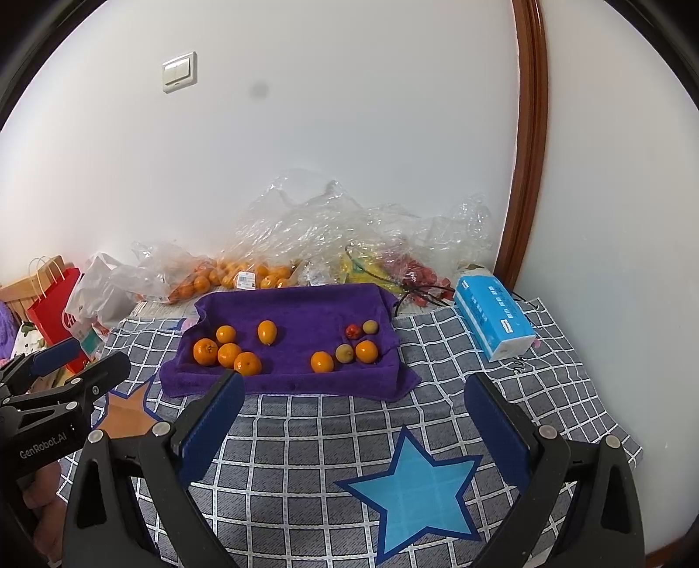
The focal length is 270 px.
Quick one: depth of the spot at (426, 161)?
0.523 m.
Need depth of the spot at (582, 256) from the camera.
0.402 m.
Calculate the distance from the spot at (281, 327) to the spot at (172, 349).
0.214 m.
Depth-wise, the spot at (496, 430) or the spot at (172, 349): which comes first?
The spot at (496, 430).
Which sits further from the lens, the spot at (281, 327) or the spot at (241, 452)?
The spot at (281, 327).
